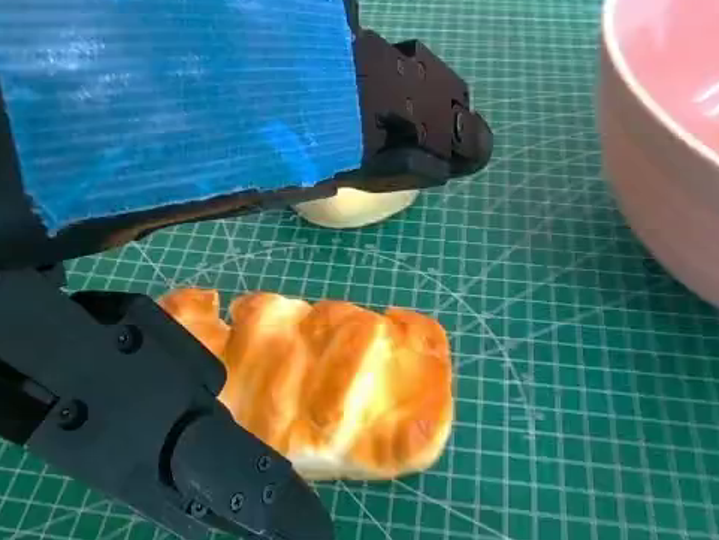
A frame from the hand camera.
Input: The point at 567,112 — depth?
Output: 32.5 centimetres
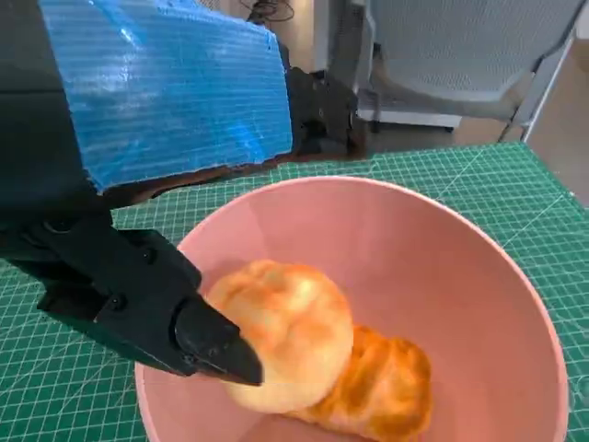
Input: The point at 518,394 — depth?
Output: 17.9 centimetres
